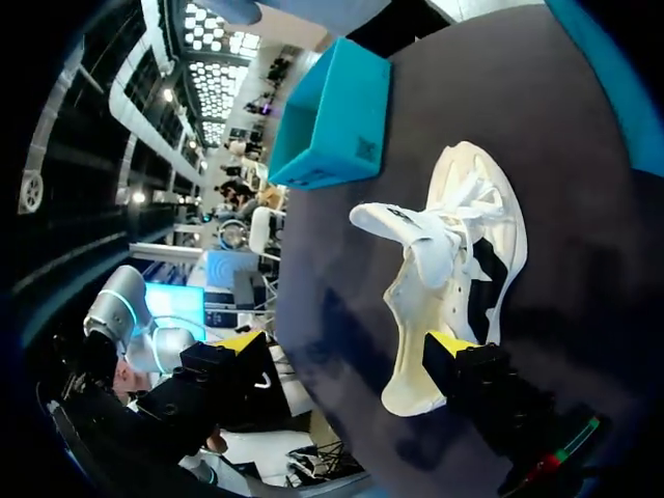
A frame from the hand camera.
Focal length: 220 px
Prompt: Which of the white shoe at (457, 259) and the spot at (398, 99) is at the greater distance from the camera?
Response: the spot at (398, 99)

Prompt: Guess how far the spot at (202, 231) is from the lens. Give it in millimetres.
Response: about 5782 mm

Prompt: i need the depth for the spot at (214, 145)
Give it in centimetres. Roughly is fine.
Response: about 588 cm

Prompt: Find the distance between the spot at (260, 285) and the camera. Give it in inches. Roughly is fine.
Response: about 105 in

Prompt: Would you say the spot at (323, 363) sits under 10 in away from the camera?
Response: no

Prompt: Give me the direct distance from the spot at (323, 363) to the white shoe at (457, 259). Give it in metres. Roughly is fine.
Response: about 0.49 m

